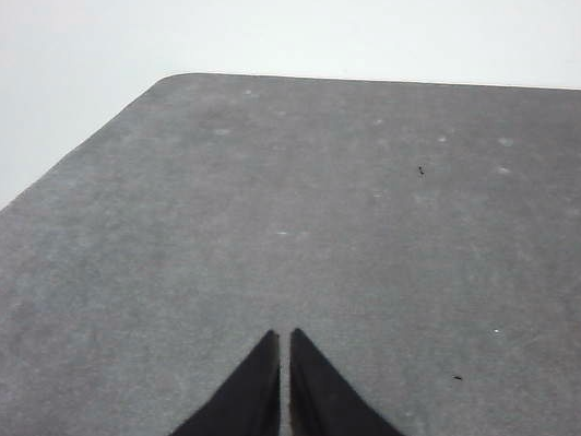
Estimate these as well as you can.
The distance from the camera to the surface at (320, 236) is 372 mm.
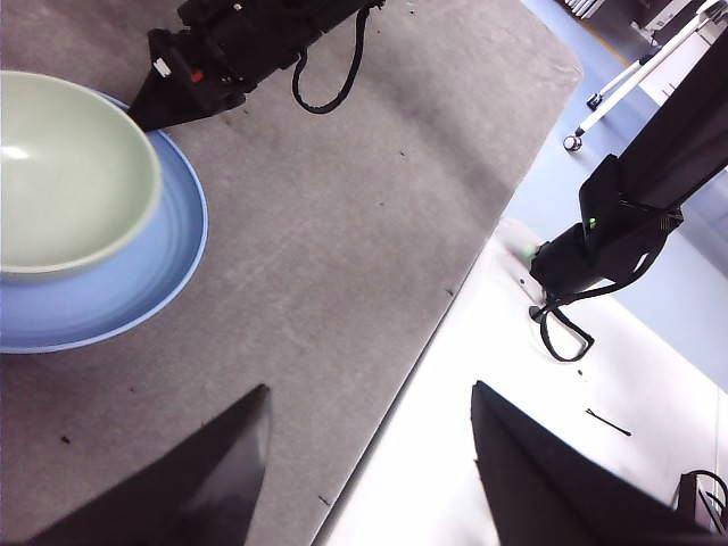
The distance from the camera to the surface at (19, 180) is 336 mm.
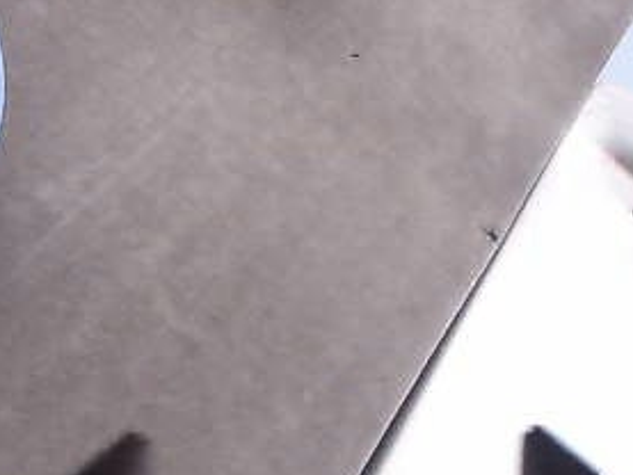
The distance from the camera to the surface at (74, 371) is 361 mm.
